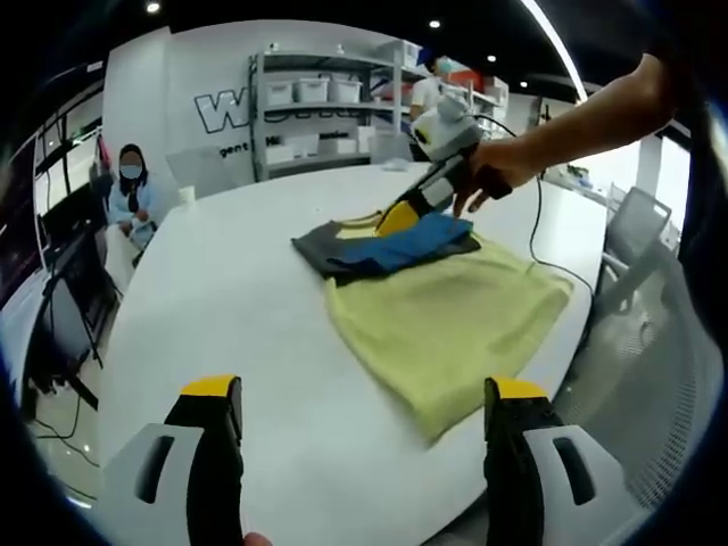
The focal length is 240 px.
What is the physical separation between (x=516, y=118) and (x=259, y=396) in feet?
20.283

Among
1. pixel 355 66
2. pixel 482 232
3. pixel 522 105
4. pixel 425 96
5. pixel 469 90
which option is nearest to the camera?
pixel 482 232

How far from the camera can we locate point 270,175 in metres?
2.296

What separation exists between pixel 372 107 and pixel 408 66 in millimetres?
900

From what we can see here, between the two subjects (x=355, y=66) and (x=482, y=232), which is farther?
(x=355, y=66)

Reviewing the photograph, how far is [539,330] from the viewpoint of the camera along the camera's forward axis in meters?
0.236

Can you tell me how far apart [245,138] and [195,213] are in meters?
1.985

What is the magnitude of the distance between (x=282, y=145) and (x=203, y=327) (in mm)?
2344

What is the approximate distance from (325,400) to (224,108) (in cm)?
279.1

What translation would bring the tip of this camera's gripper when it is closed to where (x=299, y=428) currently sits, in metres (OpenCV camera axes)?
(-0.052, 0.073, 0.033)

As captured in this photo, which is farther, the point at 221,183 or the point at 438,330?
the point at 221,183

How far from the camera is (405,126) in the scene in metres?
3.050

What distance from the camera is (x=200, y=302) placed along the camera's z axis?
281 millimetres

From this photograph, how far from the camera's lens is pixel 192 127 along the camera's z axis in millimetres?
1617

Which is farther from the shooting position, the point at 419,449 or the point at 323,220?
the point at 323,220

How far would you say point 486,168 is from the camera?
27.4 centimetres

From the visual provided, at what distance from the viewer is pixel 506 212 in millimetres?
629

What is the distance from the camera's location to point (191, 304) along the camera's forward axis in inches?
10.83

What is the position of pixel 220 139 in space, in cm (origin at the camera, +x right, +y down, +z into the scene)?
(-153.9, -138.5, 187.7)

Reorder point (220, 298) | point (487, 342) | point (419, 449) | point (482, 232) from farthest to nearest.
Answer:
1. point (482, 232)
2. point (220, 298)
3. point (487, 342)
4. point (419, 449)

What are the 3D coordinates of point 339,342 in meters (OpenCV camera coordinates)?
(-0.029, 0.071, 0.237)

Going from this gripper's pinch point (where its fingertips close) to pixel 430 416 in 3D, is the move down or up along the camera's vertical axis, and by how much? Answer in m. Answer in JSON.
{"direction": "down", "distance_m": 0.056}

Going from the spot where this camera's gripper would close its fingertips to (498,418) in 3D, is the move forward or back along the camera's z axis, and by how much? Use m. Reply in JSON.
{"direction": "back", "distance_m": 0.053}

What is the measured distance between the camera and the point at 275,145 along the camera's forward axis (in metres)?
2.275

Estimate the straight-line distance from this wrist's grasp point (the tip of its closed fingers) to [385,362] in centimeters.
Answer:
9.6

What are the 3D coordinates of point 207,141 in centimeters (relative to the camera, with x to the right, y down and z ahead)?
(-165.1, -134.7, 180.0)

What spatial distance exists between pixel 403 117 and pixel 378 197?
120.38 inches
